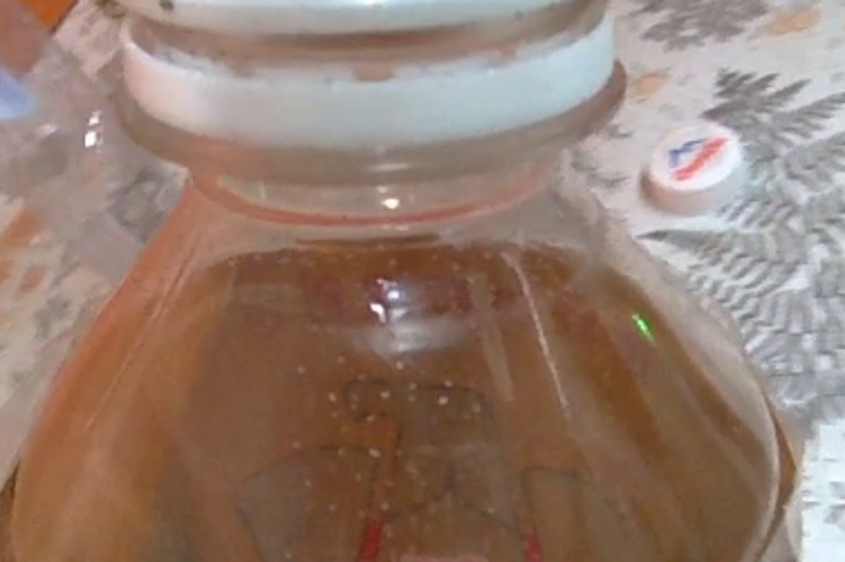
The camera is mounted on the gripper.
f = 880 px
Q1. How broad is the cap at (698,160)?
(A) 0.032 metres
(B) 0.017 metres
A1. (A) 0.032 metres

